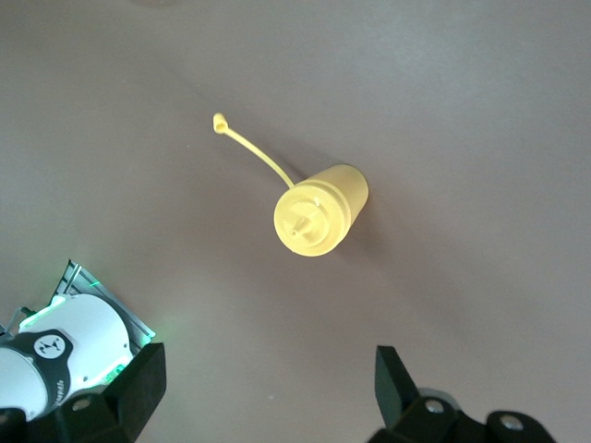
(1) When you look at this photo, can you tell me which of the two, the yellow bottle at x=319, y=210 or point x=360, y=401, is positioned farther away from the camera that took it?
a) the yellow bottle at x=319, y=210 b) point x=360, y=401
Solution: b)
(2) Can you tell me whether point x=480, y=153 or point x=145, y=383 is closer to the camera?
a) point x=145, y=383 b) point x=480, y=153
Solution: a)
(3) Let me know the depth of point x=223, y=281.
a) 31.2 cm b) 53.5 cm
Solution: b)
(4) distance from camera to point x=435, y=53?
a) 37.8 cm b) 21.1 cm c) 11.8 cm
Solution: a)
